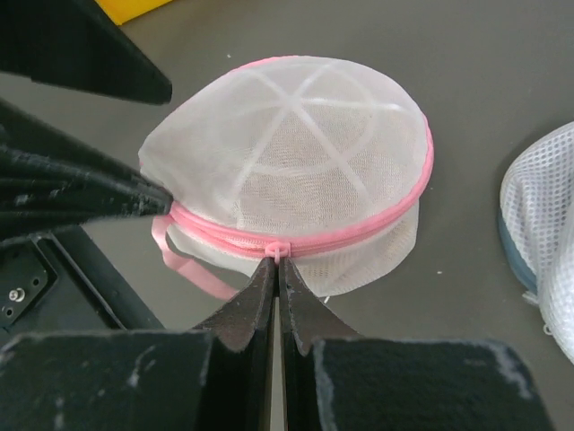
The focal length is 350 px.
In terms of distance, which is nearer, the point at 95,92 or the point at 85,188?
the point at 85,188

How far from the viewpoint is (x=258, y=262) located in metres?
0.153

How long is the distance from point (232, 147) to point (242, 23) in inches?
9.23

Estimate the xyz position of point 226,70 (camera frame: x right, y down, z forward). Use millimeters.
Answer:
(-59, -145, 343)

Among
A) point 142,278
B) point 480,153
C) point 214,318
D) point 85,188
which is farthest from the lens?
point 142,278

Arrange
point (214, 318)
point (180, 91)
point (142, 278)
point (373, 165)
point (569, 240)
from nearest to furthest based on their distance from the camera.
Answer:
point (214, 318)
point (373, 165)
point (569, 240)
point (142, 278)
point (180, 91)

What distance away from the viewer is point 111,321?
332 mm

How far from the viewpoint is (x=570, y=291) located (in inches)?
7.60

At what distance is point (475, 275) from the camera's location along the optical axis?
262 mm

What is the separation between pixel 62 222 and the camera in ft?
0.440

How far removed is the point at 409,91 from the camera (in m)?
0.298

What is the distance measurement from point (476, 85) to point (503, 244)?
0.431 ft

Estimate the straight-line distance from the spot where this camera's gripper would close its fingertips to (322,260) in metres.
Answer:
0.024

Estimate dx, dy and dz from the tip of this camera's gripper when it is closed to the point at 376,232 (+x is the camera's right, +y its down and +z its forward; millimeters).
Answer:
(44, -14, 11)

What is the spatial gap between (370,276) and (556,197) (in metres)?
0.142

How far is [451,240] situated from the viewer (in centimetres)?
27.0

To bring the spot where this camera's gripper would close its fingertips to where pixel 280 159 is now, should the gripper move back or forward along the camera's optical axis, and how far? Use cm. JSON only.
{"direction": "forward", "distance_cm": 2.0}

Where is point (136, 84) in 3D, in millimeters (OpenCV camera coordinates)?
(-72, -64, 168)

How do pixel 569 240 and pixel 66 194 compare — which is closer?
pixel 66 194

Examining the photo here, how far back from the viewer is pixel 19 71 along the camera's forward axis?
0.502ft

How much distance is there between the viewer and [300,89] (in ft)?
0.631

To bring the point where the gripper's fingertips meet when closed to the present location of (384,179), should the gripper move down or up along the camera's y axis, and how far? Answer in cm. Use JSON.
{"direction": "up", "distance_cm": 3.8}

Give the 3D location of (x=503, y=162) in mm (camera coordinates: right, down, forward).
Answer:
(169, -44, 271)

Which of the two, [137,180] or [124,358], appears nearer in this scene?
[124,358]

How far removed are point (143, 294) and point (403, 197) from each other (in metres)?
0.259

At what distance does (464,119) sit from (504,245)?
0.105m

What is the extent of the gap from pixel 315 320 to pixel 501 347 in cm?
5.3
